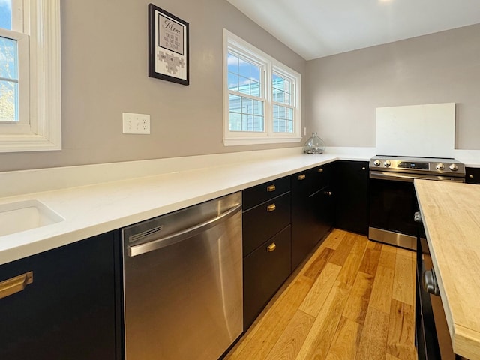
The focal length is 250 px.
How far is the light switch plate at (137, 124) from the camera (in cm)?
150.2
